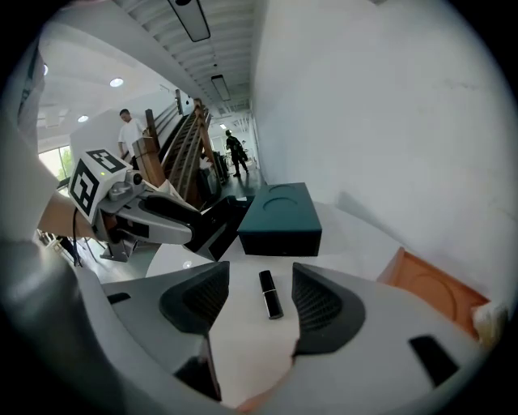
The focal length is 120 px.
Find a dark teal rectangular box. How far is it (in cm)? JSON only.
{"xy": [281, 224], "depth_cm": 22.0}
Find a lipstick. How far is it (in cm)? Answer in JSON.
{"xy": [273, 309], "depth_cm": 13.6}
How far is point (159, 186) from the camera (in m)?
0.958
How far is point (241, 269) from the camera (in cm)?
22.2
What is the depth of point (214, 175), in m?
2.732
